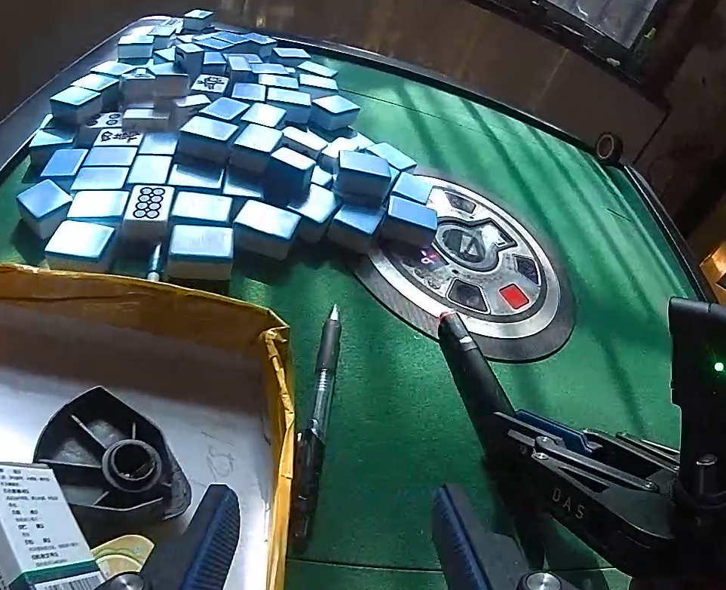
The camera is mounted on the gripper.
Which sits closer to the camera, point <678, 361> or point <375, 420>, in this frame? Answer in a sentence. The closer one is point <678, 361>.
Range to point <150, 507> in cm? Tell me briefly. Depth: 15.0 centimetres.
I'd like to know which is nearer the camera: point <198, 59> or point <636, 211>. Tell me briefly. Point <198, 59>, by the look of it.
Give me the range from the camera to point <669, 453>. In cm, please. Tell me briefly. Estimated at 20.3 centimetres.
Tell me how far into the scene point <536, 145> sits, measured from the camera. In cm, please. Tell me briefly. 64.1 centimetres, roughly.
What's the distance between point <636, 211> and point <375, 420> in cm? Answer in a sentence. It comes to 60.9 centimetres.
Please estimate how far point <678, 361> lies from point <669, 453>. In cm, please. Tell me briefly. ~9.9 centimetres
